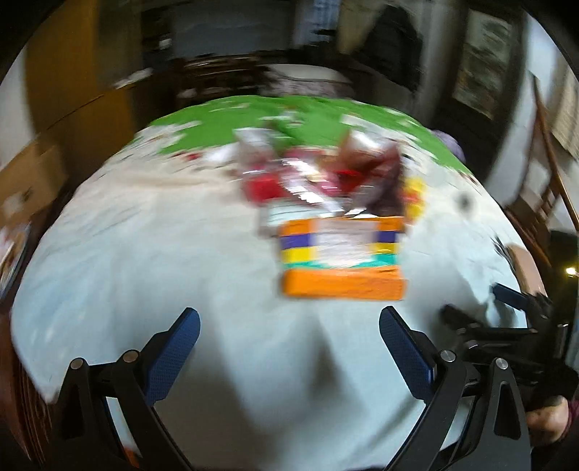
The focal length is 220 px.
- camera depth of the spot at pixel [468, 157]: 1132 mm
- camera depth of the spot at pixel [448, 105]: 1091 mm
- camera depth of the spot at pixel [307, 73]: 1539 mm
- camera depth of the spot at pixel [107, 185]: 319 mm
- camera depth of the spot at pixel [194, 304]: 177 mm
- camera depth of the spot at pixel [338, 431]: 112 mm
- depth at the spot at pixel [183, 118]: 537 mm
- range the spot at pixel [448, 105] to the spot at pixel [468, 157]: 422 mm
